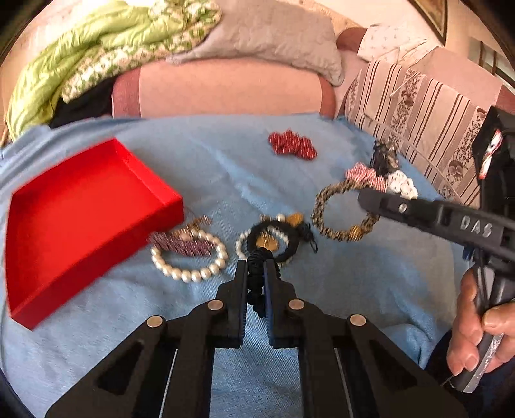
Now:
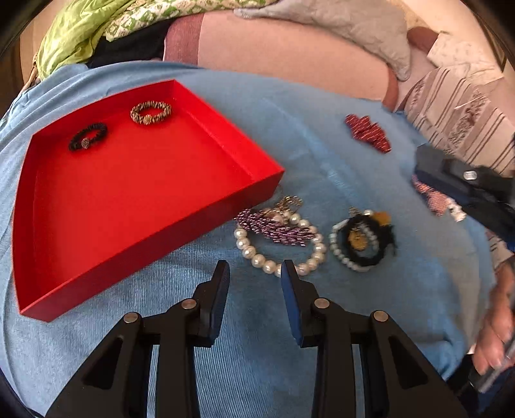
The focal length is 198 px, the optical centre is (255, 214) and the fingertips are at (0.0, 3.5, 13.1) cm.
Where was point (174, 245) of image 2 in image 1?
[108, 264]
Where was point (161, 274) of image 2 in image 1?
[103, 286]
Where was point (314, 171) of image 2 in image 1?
[227, 192]
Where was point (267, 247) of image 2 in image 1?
[176, 260]
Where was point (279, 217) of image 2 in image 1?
[186, 235]
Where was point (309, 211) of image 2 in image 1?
[217, 225]
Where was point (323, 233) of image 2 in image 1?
[227, 242]
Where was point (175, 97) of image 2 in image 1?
[116, 150]
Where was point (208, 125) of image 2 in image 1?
[136, 171]
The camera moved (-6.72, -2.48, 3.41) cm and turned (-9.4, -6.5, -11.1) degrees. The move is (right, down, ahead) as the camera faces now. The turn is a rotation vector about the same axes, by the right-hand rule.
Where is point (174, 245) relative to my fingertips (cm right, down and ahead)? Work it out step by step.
In image 1: (108, 264)
Lens distortion: too large to triangulate
Depth ≈ 12.6 cm
Right of the camera ≈ -5.6 cm
Down from the camera ≈ 2.1 cm
Offset = (right, down, depth) − fingertips = (-5.6, 2.1, 12.6) − (0.0, 3.5, 13.1) = (-5.6, -1.4, -0.5) cm
Between the fingers? no
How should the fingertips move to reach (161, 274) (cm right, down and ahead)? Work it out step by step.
In image 1: (103, 286)
Lens distortion: too large to triangulate
Depth ≈ 12.0 cm
Right of the camera ≈ -6.5 cm
Down from the camera ≈ 4.1 cm
Offset = (right, down, depth) − fingertips = (-6.5, 4.1, 12.0) − (0.0, 3.5, 13.1) = (-6.5, 0.6, -1.1) cm
Between the fingers? no
